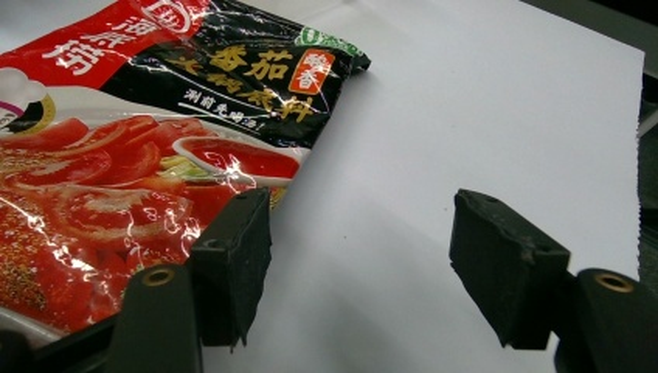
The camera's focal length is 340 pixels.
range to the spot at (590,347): 5 cm
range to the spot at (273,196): 13 cm
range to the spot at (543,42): 31 cm
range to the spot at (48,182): 11 cm
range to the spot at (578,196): 20 cm
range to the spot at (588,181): 20 cm
